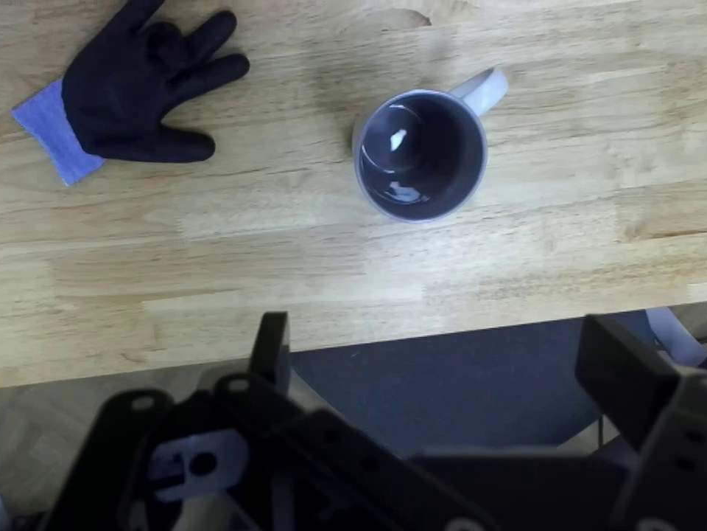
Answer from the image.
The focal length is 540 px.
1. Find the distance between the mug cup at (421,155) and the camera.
18.0 inches
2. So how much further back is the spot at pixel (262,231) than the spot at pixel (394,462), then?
15.5 inches
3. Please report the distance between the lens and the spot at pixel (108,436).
3.8 inches
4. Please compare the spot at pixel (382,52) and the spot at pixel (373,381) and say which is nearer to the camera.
the spot at pixel (382,52)
